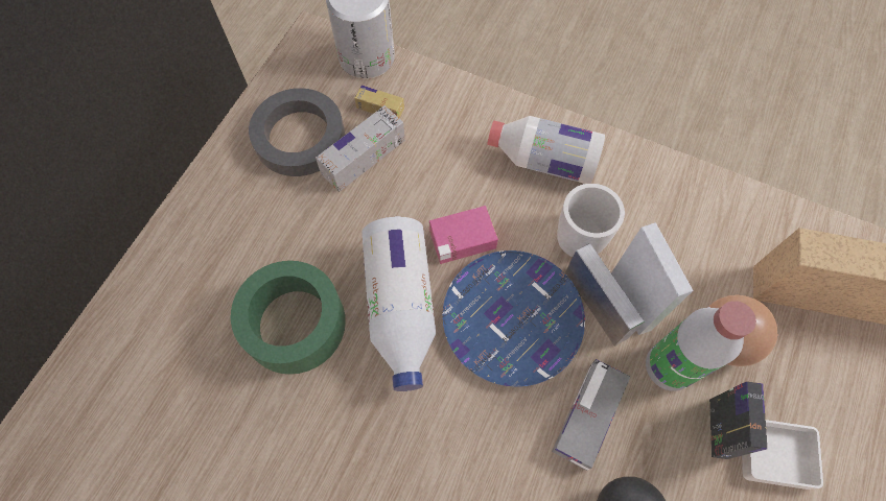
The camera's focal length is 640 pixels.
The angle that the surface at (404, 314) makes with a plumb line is 82 deg.
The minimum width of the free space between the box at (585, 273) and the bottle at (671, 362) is 2.5 centimeters.
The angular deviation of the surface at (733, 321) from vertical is 90 deg.
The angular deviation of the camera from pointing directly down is 24 deg.
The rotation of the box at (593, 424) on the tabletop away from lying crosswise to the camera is 62 deg.
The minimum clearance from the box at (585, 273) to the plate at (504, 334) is 0.4 centimeters.
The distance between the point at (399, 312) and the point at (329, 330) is 7.6 centimeters.
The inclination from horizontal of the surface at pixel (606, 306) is 89 deg.
